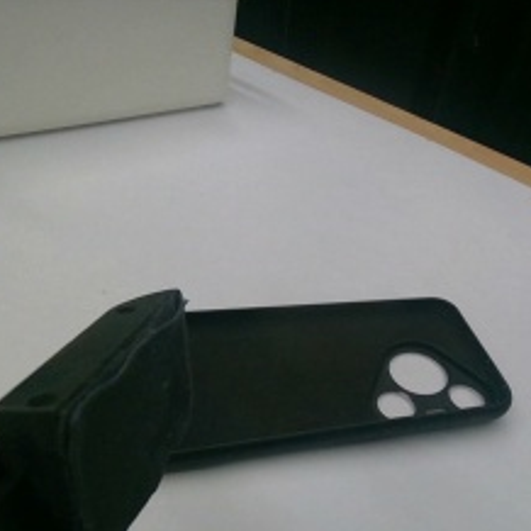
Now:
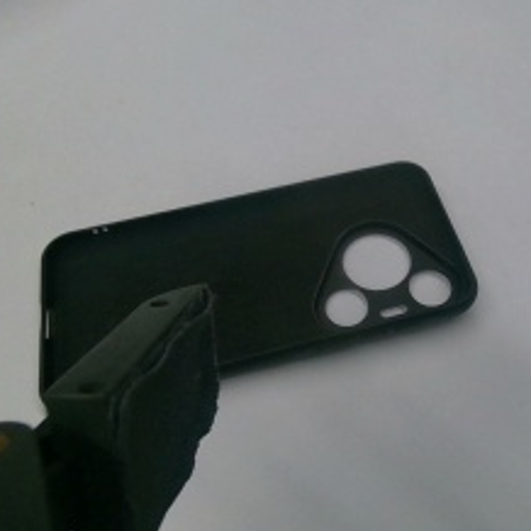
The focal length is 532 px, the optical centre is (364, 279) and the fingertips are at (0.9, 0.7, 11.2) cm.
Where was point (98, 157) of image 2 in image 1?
[166, 264]
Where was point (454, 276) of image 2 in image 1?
[486, 390]
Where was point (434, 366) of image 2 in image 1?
[479, 462]
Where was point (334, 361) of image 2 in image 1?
[387, 449]
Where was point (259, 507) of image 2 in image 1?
out of view
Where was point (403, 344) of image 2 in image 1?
[448, 441]
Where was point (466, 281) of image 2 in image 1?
[499, 392]
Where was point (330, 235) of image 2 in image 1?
[376, 346]
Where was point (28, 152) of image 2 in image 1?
[103, 252]
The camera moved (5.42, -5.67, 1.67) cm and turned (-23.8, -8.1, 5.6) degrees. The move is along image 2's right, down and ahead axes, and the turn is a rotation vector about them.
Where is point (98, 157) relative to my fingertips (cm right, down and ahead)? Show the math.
In image 1: (166, 264)
Lens distortion: small
With the camera's turn undone = (166, 264) rotated by (23.8, 8.1, -5.6) degrees = (222, 50)
Parallax in x = 222 - 98 = 124 px
Pixels from centre = 222 - 364 = -142 px
Depth = (focal length · move right - pixels from centre · move ahead) / parallax = (532 · 5.42 - (-142) · 1.67) / 124 = (2883.44 - (-237.14)) / 124 = 3120.58 / 124 = 25.2 cm
Right of the camera ≈ -12.7 cm
Down from the camera ≈ -5.9 cm
Offset = (right, down, depth) - fingertips = (-12.7, -5.9, 25.2) - (0.9, 0.7, 11.2) = (-13.6, -6.6, 14.0) cm
Between the fingers? no
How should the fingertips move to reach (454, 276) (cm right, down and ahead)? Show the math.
In image 1: (486, 390)
Lens distortion: small
With the camera's turn undone = (486, 390) rotated by (23.8, 8.1, -5.6) degrees = (570, 149)
Parallax in y = 149 - 276 = -127 px
Pixels from centre = 149 - 279 = -130 px
Depth = (focal length · move down - pixels from centre · move ahead) / parallax = (532 · (-5.67) - (-130) · 1.67) / (-127) = (-3016.44 - (-217.1)) / (-127) = -2799.34 / (-127) = 22.0 cm
Right of the camera = (x - centre x) · depth / focal length = (454 - 364) · 22.0 / 532 = 3.7 cm
Down from the camera = (y - centre y) · depth / focal length = (276 - 279) · 22.0 / 532 = -0.1 cm
Offset = (right, down, depth) - fingertips = (3.7, -0.1, 22.0) - (0.9, 0.7, 11.2) = (2.8, -0.8, 10.8) cm
Between the fingers? no
